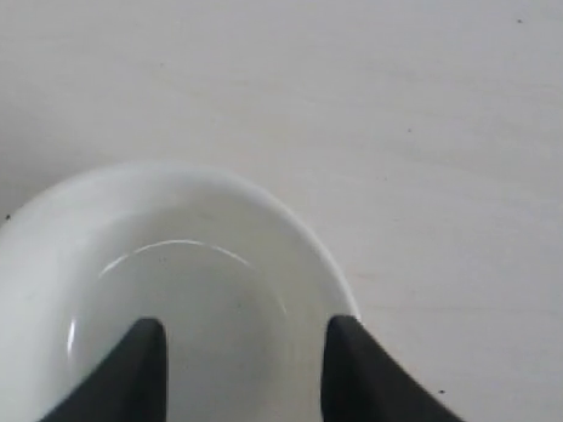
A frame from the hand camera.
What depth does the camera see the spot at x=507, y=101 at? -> Roughly 217 mm from the viewpoint.
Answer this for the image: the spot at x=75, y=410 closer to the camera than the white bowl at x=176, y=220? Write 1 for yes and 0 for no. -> 1
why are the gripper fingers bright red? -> they aren't red, they're black
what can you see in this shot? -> a round white dish on a pale surface, with two dark gripper fingers at the bottom edge.
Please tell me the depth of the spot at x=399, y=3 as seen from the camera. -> Estimated at 222 mm.
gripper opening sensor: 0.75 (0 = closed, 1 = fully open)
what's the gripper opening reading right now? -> the gripper opening reads 0.75.
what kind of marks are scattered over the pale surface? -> small dark specks
